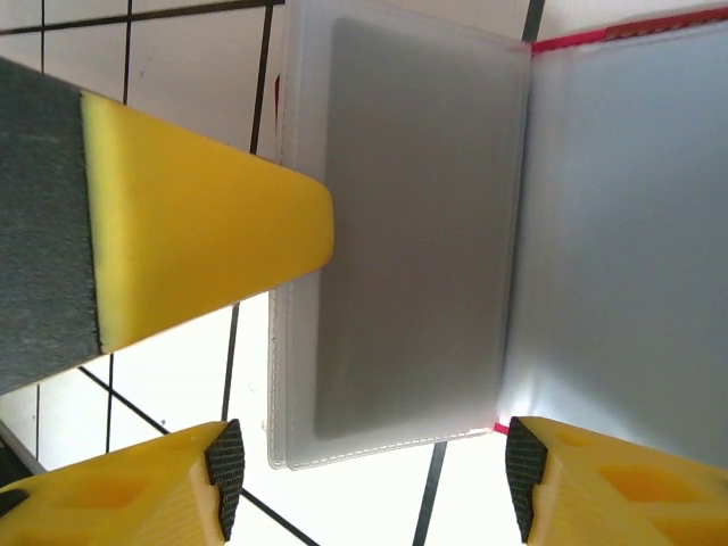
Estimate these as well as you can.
<question>quick check: the surface at 275,238 or the surface at 64,35 closer to cam?
A: the surface at 275,238
B: the surface at 64,35</question>
<answer>A: the surface at 275,238</answer>
<question>Where along the depth axis is the surface at 609,258, counting from the camera?
A: 0.19 meters
B: 0.11 meters</question>
<answer>B: 0.11 meters</answer>
<question>What's the distance to the surface at 454,82 from the camera position?
A: 0.20 meters
B: 0.10 meters
C: 0.05 meters</question>
<answer>B: 0.10 meters</answer>
<question>Let me know how far beyond the surface at 98,504 the surface at 365,107 sits along the viewing direction. Round it.</question>
<answer>0.02 meters</answer>
<question>Distance of the surface at 433,291 from the lens?
A: 0.11 meters
B: 0.23 meters</question>
<answer>A: 0.11 meters</answer>
<question>From the surface at 609,258, how far is the surface at 98,504?
A: 0.07 meters
B: 0.12 meters</question>
<answer>B: 0.12 meters</answer>
